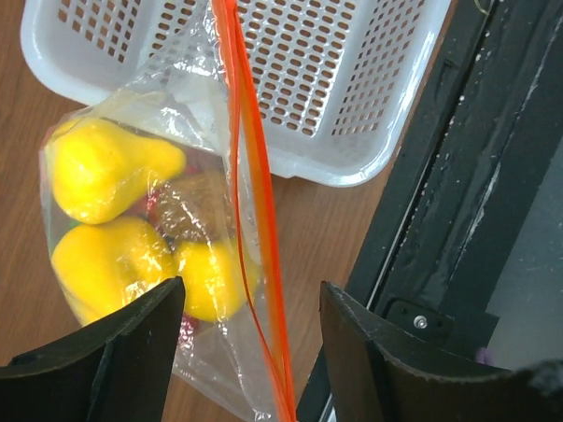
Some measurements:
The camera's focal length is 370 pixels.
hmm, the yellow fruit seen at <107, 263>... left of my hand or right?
Left
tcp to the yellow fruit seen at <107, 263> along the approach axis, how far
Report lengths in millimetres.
56 mm
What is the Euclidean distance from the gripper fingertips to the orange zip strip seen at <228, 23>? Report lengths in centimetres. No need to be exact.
12 cm
